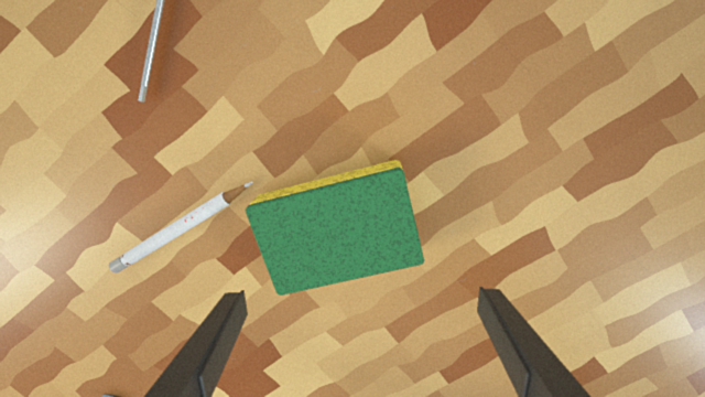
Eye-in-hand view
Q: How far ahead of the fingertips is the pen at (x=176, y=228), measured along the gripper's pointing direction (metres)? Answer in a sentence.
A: Moving straight along its axis, the tool tip reaches the level of the pen at (x=176, y=228) after 0.117m.
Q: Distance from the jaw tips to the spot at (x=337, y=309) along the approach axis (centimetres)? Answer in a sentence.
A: Depth-wise, along the approach, the spot at (x=337, y=309) lies in front of the fingers by 12.2cm.
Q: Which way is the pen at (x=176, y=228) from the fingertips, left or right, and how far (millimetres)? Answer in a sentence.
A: In the left-right direction, the pen at (x=176, y=228) is displaced from the claw by 124mm to the left.
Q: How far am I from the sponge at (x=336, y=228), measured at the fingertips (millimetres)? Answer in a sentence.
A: The sponge at (x=336, y=228) is located 100mm from the end effector's fingertips.
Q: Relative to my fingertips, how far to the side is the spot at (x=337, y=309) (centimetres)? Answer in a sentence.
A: Laterally, the spot at (x=337, y=309) lies away from the gripper tips by 1.6cm to the left.
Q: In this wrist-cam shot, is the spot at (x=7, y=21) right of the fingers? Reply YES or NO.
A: NO
